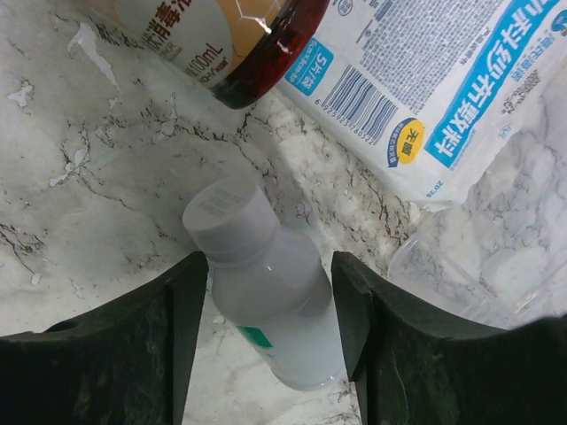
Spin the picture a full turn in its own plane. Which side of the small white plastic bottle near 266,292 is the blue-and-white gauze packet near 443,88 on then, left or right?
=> Right.
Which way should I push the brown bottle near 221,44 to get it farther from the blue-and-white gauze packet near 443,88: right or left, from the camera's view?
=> Left.
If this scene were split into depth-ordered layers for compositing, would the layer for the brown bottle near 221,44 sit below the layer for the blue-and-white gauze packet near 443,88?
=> No.
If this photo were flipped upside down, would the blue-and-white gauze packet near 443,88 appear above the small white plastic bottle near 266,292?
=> No.
